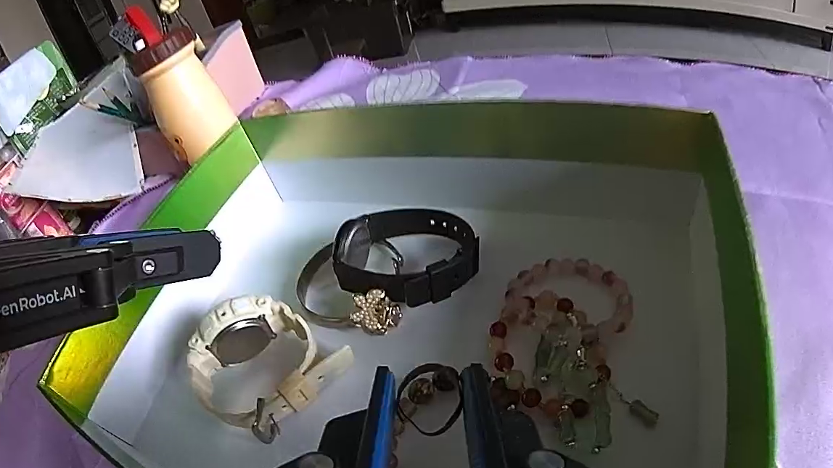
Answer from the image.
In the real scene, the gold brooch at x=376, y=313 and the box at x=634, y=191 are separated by 0.14 m, point to point.
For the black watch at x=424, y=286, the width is 0.07 m.
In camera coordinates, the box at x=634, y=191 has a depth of 0.21 m.
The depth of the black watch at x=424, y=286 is 0.21 m.
